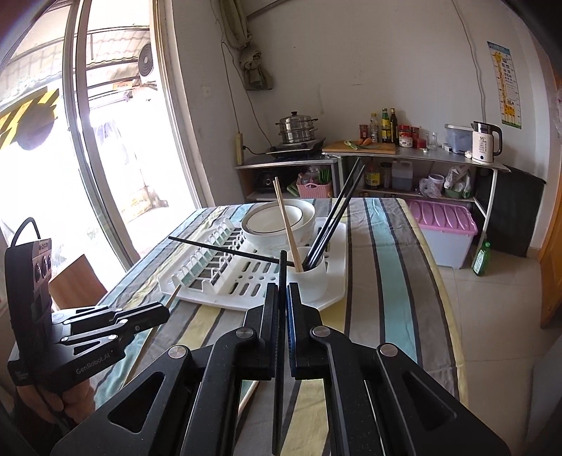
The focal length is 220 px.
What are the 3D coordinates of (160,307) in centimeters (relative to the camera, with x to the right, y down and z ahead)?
(-11.2, 6.8, 17.3)

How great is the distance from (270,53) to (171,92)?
0.905 meters

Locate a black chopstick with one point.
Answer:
[282,268]

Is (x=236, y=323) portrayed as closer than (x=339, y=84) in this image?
Yes

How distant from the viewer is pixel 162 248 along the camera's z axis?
59.1cm

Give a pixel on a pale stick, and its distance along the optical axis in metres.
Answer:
(250, 390), 0.216 metres

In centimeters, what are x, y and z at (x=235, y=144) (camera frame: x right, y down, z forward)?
(-31.8, -66.1, 145.0)

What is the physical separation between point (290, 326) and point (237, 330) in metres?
0.022

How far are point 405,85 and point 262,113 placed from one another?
3.921 feet

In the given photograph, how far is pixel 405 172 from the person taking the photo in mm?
1269

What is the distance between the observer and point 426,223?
1079 mm

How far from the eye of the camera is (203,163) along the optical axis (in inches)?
49.55

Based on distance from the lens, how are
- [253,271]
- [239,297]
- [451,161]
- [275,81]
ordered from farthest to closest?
[275,81], [451,161], [253,271], [239,297]

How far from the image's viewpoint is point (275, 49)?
1275 mm

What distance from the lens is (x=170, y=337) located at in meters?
0.305

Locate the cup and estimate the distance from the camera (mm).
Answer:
(311, 280), 300 mm

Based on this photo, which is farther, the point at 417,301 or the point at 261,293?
the point at 261,293

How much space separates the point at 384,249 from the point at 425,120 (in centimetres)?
136.4

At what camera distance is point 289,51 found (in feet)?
4.107

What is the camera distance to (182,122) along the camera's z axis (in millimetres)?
1131
